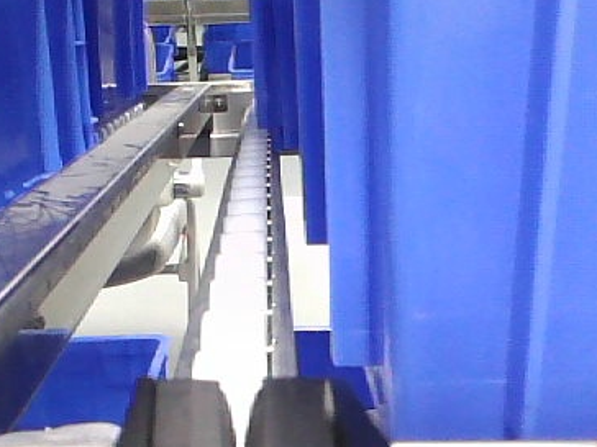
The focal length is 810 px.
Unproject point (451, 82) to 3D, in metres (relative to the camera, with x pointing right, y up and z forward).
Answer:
(0.031, 0.029, 0.169)

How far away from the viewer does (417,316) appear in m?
0.186

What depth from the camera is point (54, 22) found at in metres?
0.508

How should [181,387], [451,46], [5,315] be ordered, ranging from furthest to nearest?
[5,315], [451,46], [181,387]

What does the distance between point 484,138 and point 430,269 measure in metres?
0.031

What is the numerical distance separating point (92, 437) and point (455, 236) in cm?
9.0

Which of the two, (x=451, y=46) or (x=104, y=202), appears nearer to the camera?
(x=451, y=46)

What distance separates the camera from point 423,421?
0.192 m

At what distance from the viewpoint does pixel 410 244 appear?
0.181 metres

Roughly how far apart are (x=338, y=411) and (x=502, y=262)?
90 mm

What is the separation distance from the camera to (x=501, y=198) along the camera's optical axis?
0.576 ft

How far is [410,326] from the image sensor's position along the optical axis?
0.187 m

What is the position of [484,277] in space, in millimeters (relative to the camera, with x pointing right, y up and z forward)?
(40, -12, 182)

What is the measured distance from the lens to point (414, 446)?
171 millimetres

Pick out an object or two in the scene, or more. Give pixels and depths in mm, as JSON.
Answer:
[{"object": "tall blue box", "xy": [537, 130], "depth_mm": 170}]

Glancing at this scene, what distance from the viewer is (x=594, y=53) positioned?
0.163 metres

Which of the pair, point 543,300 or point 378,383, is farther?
point 378,383
